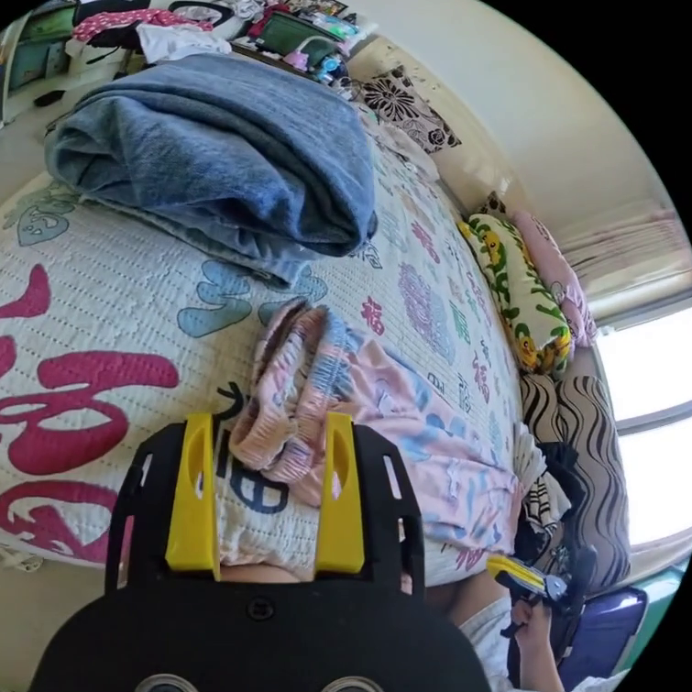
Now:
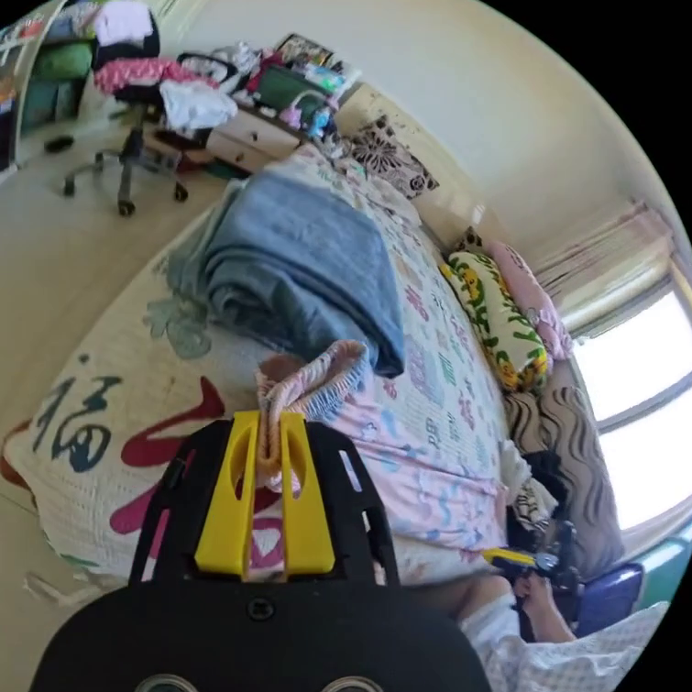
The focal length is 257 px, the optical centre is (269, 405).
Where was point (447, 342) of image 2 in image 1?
[462, 294]
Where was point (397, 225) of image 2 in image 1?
[410, 172]
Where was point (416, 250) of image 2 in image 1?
[431, 200]
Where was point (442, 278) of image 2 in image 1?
[460, 235]
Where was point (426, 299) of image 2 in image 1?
[439, 243]
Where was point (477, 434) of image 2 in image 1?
[491, 409]
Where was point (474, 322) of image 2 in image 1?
[493, 288]
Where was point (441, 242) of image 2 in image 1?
[461, 204]
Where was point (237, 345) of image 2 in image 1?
[110, 227]
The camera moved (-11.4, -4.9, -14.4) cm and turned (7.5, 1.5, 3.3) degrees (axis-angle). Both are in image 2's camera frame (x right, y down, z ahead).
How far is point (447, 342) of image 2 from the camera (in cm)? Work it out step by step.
Match in image 1: (462, 294)
Lens distortion: too large to triangulate
Depth by eye ≈ 78.7 cm
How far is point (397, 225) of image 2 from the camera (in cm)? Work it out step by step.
Match in image 1: (410, 172)
Lens distortion: too large to triangulate
Depth by eye ≈ 112.6 cm
